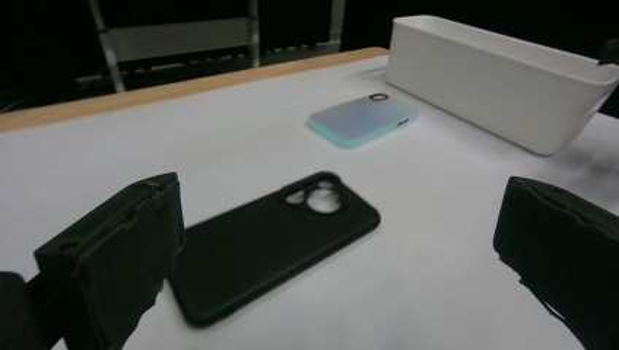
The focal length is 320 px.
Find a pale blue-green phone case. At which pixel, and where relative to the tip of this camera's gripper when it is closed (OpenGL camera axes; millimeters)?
(362, 121), offset (55, 71, -272)

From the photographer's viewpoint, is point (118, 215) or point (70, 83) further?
point (70, 83)

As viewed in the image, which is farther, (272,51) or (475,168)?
(272,51)

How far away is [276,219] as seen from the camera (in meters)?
0.246

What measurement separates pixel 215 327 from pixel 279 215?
92mm

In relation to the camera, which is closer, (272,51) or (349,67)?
(349,67)

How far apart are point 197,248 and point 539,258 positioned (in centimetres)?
19.9

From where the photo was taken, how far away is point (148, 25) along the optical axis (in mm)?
1501

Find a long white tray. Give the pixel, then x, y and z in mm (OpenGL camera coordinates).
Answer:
(504, 69), at (226, 122, -362)

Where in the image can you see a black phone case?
(266,241)

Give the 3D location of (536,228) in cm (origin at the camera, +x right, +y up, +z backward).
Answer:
(5.2, -1.2, -7.1)

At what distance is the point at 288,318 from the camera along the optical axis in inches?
7.67

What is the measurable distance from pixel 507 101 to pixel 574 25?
1.813ft

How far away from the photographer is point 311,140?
14.22 inches

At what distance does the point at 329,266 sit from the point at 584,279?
177mm

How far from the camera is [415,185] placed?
31.0cm

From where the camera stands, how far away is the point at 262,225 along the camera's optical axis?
0.788 ft

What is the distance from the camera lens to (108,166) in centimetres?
29.6

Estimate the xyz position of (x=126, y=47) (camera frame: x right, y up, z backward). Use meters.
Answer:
(-0.861, 0.604, -1.484)

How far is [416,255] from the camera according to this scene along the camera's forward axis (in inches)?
9.52
